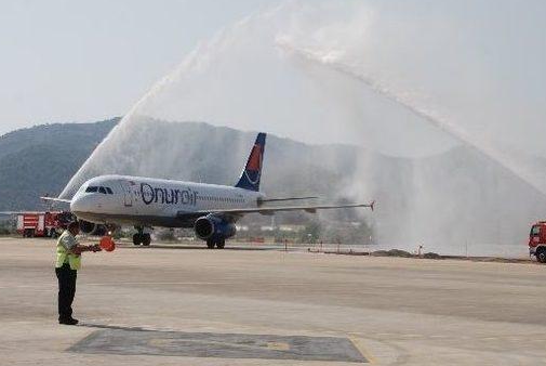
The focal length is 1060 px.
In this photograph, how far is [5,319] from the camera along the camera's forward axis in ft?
59.8

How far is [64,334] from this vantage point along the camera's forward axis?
53.7 ft

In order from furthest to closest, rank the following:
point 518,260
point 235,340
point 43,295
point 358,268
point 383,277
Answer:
point 518,260 > point 358,268 > point 383,277 > point 43,295 > point 235,340

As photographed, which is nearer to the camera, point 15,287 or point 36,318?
point 36,318

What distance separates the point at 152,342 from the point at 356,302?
9891mm

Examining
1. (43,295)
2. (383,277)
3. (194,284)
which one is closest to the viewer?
(43,295)

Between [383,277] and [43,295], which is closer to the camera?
[43,295]

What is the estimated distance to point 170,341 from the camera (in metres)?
15.6

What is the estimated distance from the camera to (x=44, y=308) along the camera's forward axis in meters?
21.0

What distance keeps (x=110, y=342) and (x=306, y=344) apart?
2.89 metres

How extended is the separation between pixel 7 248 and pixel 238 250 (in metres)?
14.8

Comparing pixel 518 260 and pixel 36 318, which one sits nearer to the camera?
pixel 36 318

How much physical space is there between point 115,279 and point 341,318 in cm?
1210

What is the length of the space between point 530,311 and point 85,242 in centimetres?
5251

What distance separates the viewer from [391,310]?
74.7 ft

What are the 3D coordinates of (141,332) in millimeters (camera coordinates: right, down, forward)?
(-2103, 2388, 16816)

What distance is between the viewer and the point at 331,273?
38819 millimetres

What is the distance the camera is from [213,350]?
14684 millimetres

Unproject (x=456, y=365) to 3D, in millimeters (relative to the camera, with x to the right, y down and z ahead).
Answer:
(2383, 2363, 13725)

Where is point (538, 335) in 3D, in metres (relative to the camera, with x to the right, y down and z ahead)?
(4.54, 2.59, 18.07)

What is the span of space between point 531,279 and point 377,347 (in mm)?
23533

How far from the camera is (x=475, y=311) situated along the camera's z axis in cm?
2307

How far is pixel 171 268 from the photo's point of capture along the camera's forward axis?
1549 inches
